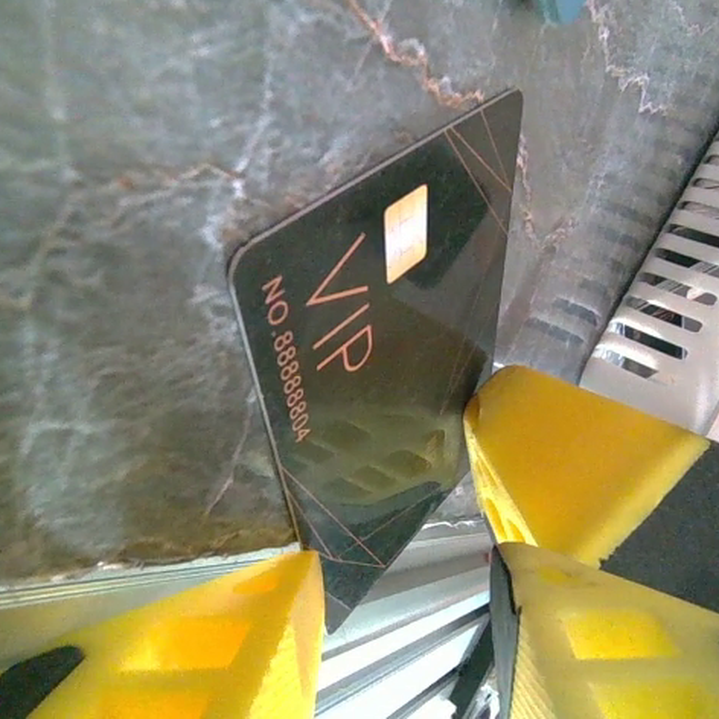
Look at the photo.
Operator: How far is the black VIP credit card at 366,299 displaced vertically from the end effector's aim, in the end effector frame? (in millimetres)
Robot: up by 46
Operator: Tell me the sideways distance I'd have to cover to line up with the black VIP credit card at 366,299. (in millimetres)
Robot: left by 6
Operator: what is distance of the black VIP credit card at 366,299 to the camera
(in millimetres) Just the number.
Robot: 75
